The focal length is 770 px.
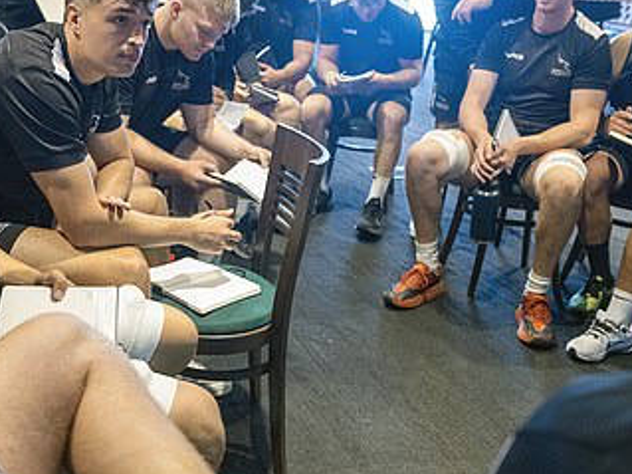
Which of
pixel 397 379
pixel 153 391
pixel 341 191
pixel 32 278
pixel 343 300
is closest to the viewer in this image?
pixel 153 391

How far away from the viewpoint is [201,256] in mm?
2597

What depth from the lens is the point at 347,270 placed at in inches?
127

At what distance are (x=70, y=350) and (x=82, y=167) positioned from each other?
0.70 m

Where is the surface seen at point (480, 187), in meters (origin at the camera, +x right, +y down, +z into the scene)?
(0.63, -0.19, 3.04)

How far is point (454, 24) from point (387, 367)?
180cm

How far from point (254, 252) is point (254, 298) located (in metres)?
0.30

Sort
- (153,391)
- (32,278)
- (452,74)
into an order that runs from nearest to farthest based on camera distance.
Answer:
(153,391) → (32,278) → (452,74)

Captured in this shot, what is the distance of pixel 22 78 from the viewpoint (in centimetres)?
170

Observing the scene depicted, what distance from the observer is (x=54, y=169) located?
5.67 ft

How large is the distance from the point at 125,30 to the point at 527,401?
1.61 m

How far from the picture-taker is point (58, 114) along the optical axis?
1720 millimetres

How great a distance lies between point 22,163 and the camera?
1.76 metres

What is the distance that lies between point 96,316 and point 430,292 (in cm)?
173

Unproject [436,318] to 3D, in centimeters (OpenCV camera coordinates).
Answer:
(44, 30, 291)

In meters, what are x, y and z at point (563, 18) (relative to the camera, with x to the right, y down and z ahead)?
(0.94, -0.83, 3.03)

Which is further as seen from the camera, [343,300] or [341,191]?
[341,191]

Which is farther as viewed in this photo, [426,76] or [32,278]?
[426,76]

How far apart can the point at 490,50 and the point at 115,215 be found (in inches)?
75.2

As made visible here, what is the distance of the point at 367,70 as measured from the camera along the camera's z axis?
412cm

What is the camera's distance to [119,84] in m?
2.28

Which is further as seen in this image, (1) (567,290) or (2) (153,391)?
(1) (567,290)

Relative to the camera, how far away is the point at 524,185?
2996 millimetres
